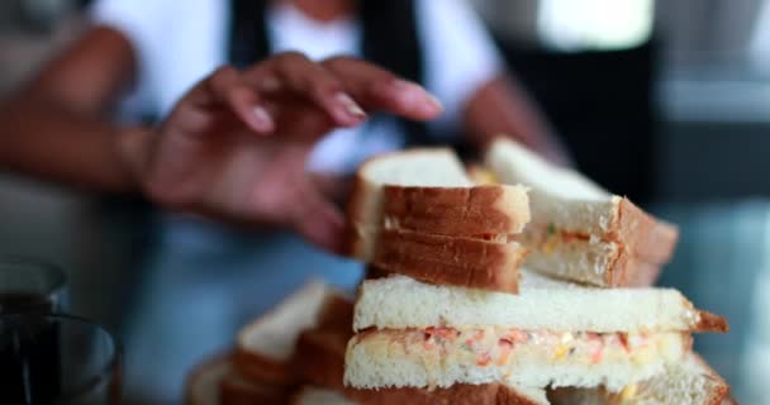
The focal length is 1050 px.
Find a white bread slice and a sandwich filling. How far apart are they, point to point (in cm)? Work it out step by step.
White bread slice: pixel (528, 308), depth ≈ 37.3 cm
Sandwich filling: pixel (523, 344), depth ≈ 37.5 cm
Difference in the image plane ≈ 1.3 cm
Depth difference = 37.5 - 37.3 = 0.2 cm
Total distance = √(difference in the image plane² + depth difference²) = √(1.3² + 0.2²) = 1.3 cm
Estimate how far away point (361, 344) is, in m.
0.38
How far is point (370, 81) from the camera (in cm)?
39.1
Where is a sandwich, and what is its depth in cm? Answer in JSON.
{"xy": [519, 334], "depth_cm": 37.5}
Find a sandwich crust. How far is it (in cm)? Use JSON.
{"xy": [451, 260], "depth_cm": 36.6}
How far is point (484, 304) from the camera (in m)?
0.37
